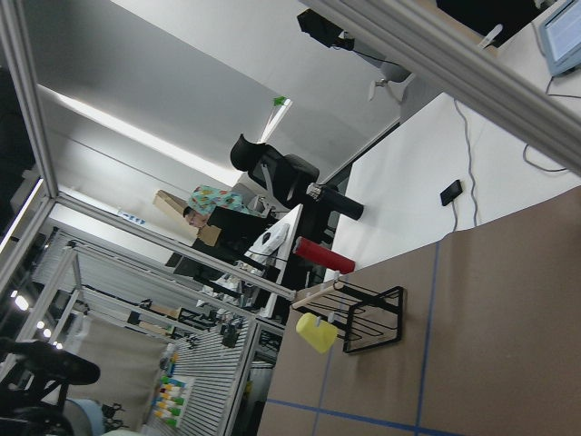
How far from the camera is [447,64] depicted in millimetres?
510

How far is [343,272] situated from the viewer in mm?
1511

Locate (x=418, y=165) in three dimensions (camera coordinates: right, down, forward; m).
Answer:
(0.430, -0.171, 1.414)

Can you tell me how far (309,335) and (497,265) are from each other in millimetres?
470

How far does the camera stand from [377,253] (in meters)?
1.417

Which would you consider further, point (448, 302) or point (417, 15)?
point (448, 302)

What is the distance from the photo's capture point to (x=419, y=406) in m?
0.799

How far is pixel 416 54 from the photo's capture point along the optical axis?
1.673 feet

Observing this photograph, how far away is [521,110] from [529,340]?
35.1cm

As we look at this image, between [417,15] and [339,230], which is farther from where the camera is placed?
[339,230]

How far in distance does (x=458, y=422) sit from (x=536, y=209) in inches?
15.39

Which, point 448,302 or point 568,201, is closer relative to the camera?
point 568,201

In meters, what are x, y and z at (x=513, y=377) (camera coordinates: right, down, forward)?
(0.343, 0.248, 0.643)

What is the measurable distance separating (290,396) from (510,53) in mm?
1218

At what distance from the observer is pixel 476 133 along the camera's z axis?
1.186 metres

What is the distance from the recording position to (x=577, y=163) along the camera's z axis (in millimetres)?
593

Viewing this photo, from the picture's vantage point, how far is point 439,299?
2.868 feet

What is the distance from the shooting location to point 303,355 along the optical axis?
1364 mm

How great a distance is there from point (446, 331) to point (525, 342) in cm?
18.0

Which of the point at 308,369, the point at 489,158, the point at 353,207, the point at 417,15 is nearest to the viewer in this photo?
the point at 417,15

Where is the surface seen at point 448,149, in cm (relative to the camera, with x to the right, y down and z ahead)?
(48.4, -20.5, 128.1)

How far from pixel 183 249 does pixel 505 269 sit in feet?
3.576

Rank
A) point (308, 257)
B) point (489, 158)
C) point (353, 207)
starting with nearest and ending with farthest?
point (489, 158)
point (308, 257)
point (353, 207)
